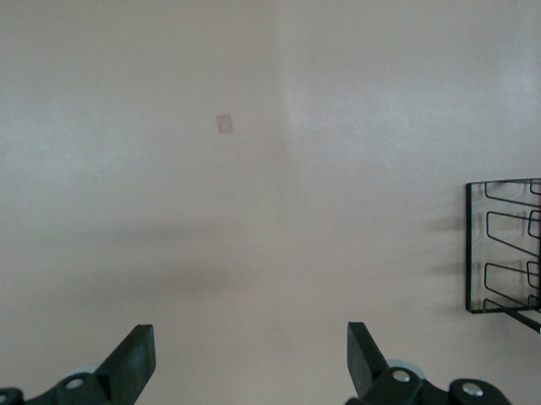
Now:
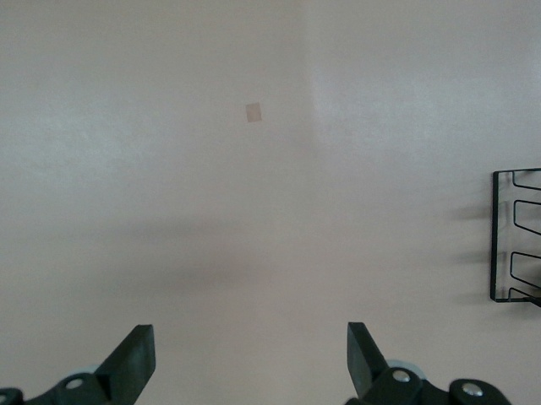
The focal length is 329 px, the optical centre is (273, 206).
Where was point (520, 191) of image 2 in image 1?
[492, 203]
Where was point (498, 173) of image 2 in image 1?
[471, 185]
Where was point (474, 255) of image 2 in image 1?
[449, 266]
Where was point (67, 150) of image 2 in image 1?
[24, 162]
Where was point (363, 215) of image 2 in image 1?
[339, 228]
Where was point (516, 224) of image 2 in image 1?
[489, 235]
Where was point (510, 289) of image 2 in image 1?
[485, 300]
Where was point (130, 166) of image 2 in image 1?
[94, 179]
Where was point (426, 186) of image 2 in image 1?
[401, 198]
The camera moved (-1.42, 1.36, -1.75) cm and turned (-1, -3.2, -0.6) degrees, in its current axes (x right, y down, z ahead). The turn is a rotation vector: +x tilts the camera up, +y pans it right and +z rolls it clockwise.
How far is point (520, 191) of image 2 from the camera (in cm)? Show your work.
In image 1: (492, 203)
Lens distortion: small
Without the rotation = (492, 203) rotated by (1, 3.2, 0.6) degrees = (520, 200)
Disparity in y = 200 - 191 = 9 px, too small to triangulate
Estimated depth: about 54.4 cm
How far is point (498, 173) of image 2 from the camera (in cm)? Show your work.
In image 1: (471, 185)
Lens distortion: small
Without the rotation = (471, 185) rotated by (1, 3.2, 0.6) degrees = (497, 181)
Disparity in y = 181 - 173 = 8 px, too small to triangulate
Estimated depth: about 54.1 cm
